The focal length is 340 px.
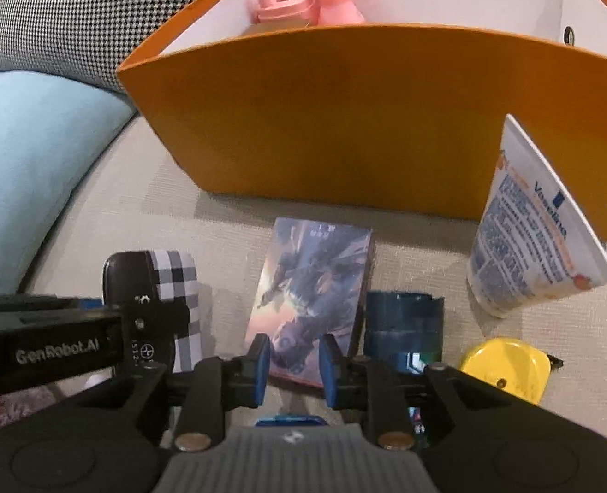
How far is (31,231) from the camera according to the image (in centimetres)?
26.3

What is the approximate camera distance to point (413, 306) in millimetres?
151

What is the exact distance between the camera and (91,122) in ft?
0.94

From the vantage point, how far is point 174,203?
259 mm

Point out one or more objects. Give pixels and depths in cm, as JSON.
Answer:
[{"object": "light card box", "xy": [311, 291], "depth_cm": 17.8}, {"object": "orange box", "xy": [348, 107], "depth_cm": 13.7}]

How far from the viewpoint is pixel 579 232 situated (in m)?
0.07

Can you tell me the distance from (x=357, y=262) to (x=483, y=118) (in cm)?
9.5

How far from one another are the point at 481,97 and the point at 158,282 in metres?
0.17

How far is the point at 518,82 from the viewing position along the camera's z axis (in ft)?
0.30

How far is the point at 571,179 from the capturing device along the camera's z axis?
0.391 feet

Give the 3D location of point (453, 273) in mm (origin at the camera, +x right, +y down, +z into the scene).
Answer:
(88, 16, 188)

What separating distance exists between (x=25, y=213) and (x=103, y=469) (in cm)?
32.0

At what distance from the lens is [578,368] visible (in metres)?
0.14

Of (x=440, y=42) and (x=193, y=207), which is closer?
(x=440, y=42)

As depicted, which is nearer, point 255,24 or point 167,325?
point 167,325

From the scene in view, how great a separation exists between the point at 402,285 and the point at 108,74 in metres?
0.36

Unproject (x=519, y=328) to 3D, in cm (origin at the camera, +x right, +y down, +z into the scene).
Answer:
(12.7, 4.6, 16.7)

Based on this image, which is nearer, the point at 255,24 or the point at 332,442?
the point at 332,442
